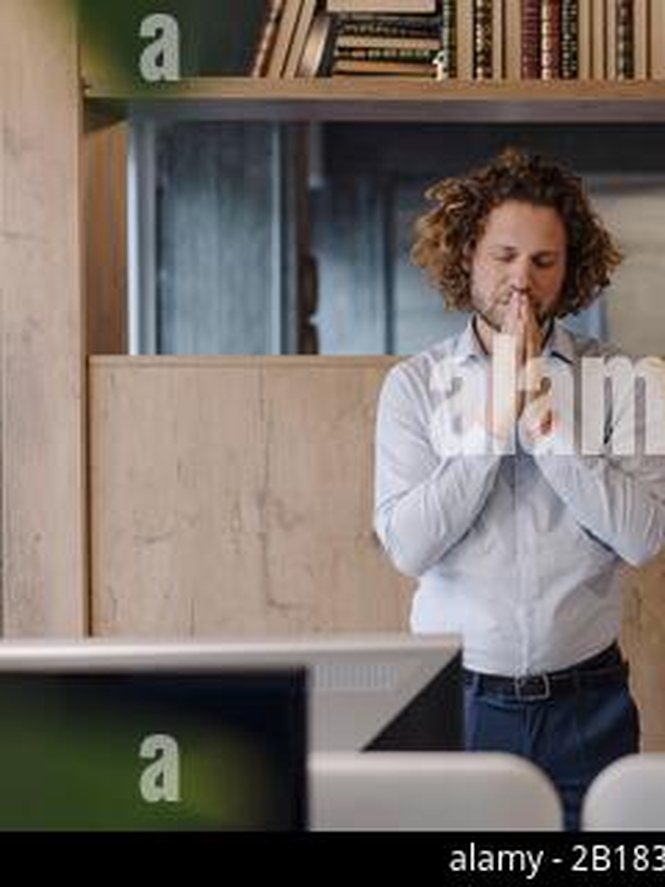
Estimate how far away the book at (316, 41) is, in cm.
369.3
